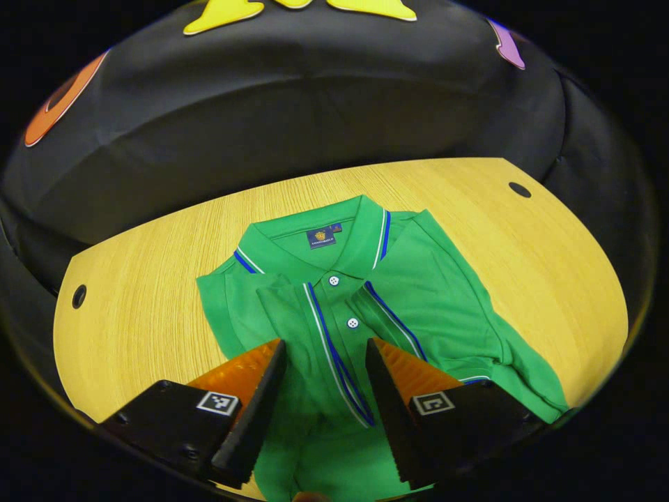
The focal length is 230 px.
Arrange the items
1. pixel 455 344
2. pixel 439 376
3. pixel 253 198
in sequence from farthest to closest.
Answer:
pixel 253 198
pixel 455 344
pixel 439 376

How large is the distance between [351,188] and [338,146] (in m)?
0.082

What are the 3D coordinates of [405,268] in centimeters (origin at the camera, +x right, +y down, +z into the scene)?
(6.4, 1.7, 19.2)

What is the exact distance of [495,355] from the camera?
12.1 centimetres

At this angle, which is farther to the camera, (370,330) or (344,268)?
(344,268)

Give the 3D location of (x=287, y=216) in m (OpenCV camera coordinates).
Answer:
(-0.055, -0.046, 0.254)

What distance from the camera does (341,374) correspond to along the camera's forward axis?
13.6 cm

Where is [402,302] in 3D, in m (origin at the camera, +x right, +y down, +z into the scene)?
(0.054, 0.046, 0.167)

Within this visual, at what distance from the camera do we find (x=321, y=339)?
156 millimetres

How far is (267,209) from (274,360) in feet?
0.725

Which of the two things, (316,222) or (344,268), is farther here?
(316,222)

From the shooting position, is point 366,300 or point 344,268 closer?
point 366,300

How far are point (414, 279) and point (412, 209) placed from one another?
0.119 metres

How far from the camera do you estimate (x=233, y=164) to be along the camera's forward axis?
0.910 feet

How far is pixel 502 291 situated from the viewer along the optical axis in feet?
0.558

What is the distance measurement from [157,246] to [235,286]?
171 millimetres

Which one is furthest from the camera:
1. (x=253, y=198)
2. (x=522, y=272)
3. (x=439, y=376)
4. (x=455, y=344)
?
(x=253, y=198)

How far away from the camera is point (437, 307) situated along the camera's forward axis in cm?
16.0

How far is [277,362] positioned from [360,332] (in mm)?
69

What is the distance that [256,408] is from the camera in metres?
0.067

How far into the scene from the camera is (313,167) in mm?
326

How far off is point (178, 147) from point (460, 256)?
380 millimetres

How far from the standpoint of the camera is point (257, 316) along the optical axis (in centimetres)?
17.3
